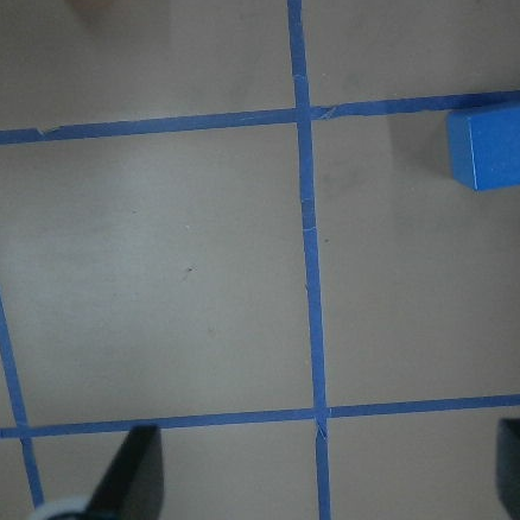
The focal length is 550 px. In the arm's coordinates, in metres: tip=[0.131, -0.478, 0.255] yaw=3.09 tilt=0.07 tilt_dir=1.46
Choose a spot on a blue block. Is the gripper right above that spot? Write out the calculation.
Blue block: pixel (498, 143)
Spot straight below the gripper: (302, 250)
Error right in the image ≈ 0.121 m
Error up in the image ≈ 0.077 m
Image right, in the arm's axes = (cos(yaw), sin(yaw)) = (cos(3.09), sin(3.09)) = (-0.999, 0.052)
Image up, in the arm's axes = (-sin(yaw), cos(yaw)) = (-0.052, -0.999)
Move = error right × image right + error up × image up = 0.121 × (-0.999, 0.052) + 0.077 × (-0.052, -0.999) = (-0.125, -0.071) m
New position = tip + move = (0.131, -0.478) + (-0.125, -0.071) = (0.006, -0.549) m
Distance to move = √((-0.125)² + (-0.071)²) = 0.144 m
Lined up (within 0.02 m)? 0.144 ≥ 0.02, so no
